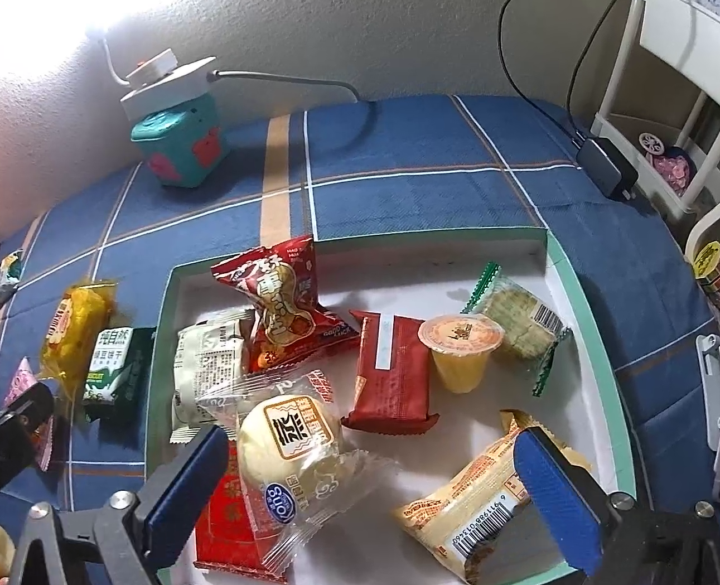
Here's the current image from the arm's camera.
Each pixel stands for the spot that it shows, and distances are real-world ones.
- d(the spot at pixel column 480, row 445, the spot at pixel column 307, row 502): 0.110 meters
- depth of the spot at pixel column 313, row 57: 0.340 meters
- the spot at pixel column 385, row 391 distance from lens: 0.180 meters
